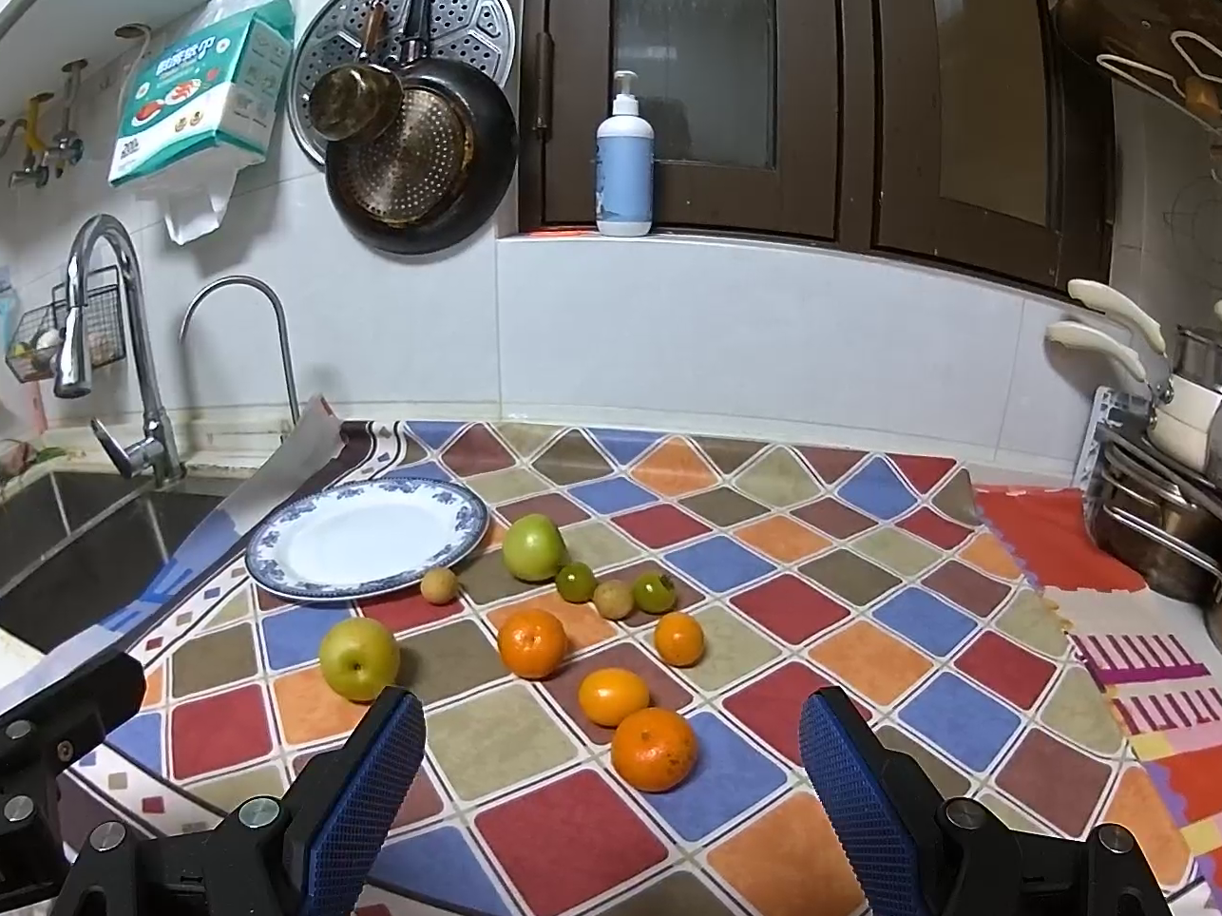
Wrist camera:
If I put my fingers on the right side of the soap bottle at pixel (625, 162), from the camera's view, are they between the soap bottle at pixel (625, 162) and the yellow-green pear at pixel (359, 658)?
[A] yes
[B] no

B

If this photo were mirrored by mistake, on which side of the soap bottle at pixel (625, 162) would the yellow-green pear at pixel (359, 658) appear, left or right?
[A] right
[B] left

A

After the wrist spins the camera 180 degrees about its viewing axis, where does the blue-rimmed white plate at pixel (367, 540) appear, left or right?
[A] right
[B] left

A

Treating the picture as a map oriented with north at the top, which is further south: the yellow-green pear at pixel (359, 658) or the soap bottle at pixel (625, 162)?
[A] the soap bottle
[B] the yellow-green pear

B

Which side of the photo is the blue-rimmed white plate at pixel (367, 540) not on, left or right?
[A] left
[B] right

B

